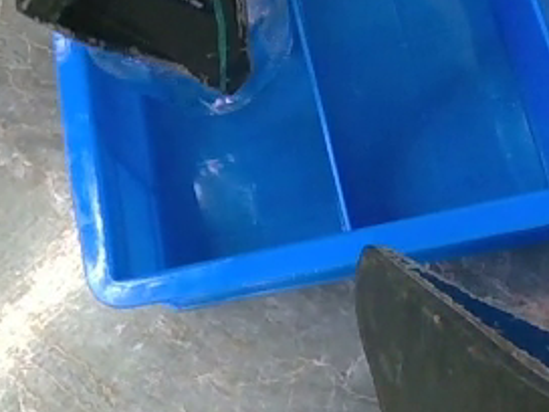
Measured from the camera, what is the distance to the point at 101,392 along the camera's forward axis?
348 millimetres

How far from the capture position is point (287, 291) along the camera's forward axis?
34.8 cm

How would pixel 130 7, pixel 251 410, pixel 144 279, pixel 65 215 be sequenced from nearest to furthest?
1. pixel 130 7
2. pixel 144 279
3. pixel 251 410
4. pixel 65 215

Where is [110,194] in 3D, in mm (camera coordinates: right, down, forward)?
(-60, -4, 284)

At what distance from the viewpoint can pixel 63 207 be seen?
36.6cm

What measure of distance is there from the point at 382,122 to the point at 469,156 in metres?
0.038

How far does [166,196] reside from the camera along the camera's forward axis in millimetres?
354

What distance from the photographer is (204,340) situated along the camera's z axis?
1.140 ft

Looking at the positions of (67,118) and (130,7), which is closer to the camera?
(130,7)

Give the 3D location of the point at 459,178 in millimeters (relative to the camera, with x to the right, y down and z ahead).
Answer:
(75, -12, 345)

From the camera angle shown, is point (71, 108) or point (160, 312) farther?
point (160, 312)

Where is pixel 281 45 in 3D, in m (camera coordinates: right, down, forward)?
(0.002, -0.066, 0.326)

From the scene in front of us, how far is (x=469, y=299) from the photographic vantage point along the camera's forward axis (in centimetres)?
12.1

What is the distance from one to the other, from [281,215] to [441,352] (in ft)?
0.777

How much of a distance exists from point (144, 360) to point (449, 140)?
0.530ft

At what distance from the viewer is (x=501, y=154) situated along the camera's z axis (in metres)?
0.344

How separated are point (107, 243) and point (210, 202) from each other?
8.9 centimetres

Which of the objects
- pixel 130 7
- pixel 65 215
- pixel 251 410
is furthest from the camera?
pixel 65 215

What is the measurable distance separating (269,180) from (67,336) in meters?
0.116

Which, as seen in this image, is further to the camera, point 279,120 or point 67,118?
point 279,120

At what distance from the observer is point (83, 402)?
34.7 cm

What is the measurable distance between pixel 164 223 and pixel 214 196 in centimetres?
2.6

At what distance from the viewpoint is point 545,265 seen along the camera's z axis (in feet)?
1.114
